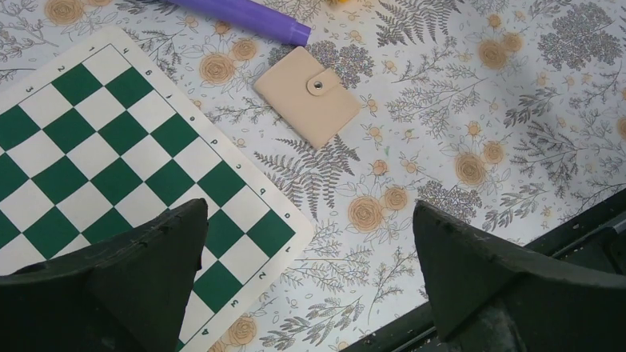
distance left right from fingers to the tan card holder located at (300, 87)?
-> left: 0.012 metres
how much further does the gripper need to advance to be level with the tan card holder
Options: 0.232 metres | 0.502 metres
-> 0.232 metres
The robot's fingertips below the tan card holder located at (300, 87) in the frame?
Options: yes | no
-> yes
